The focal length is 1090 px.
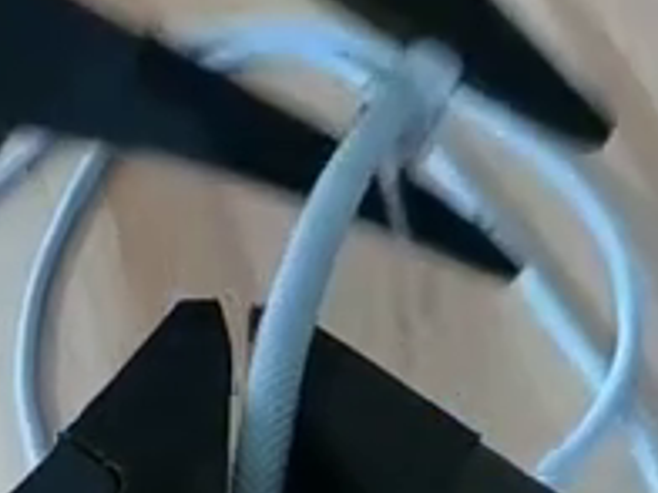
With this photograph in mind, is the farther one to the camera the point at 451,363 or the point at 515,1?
the point at 515,1

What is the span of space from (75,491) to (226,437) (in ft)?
0.05

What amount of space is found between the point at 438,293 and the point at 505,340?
0.053 ft

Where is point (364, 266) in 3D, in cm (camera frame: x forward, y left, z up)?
(23.3, -0.6, -0.4)

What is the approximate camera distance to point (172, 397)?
8.0 centimetres

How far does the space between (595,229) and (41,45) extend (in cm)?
13.6

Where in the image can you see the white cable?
(260, 390)

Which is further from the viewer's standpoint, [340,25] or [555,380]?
[340,25]

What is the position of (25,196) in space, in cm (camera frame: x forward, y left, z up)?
(26.4, 7.6, 1.2)

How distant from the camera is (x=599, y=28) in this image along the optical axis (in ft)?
0.77

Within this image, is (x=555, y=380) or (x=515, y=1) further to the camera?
(x=515, y=1)

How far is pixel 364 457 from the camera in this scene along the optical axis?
73mm

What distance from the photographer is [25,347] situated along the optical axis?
249mm

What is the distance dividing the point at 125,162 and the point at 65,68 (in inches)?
5.68

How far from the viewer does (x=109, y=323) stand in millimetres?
246

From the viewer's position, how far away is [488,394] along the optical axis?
0.22m

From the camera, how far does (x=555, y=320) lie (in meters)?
0.22

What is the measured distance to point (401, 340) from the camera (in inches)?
8.89
